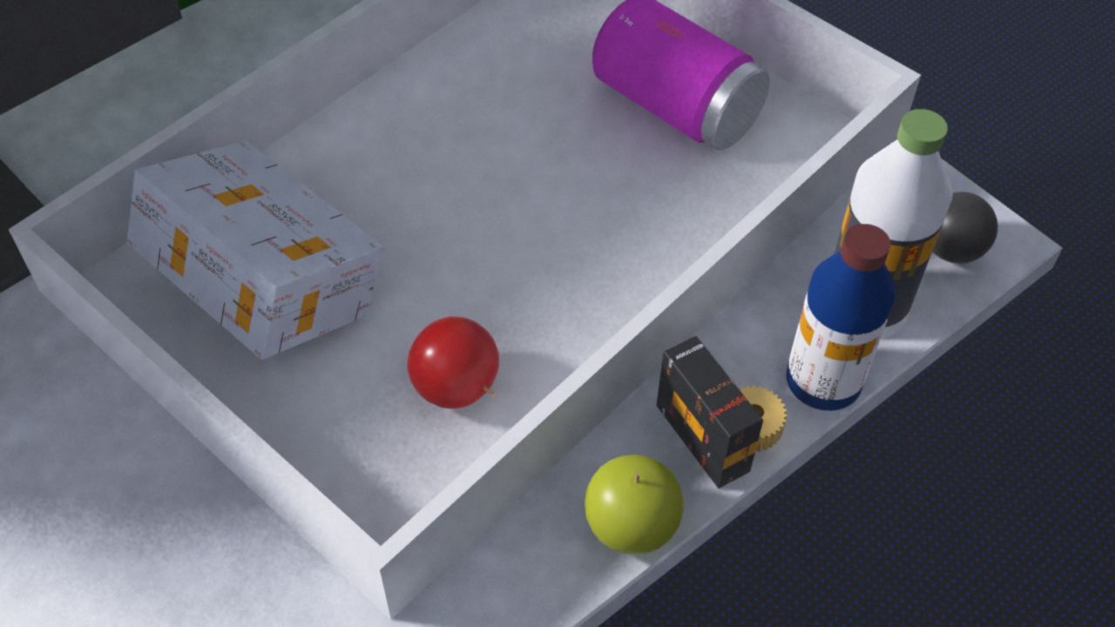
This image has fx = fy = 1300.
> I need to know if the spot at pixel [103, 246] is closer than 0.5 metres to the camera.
no
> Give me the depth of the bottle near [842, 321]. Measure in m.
0.873
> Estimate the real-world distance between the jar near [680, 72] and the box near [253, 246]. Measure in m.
0.377
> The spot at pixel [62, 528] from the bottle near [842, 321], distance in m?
0.551
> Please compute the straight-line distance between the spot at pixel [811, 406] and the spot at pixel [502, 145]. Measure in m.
0.350
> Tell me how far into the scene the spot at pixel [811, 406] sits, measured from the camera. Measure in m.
0.960
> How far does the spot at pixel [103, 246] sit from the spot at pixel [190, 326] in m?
0.105
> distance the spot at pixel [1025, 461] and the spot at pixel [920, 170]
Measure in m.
1.268
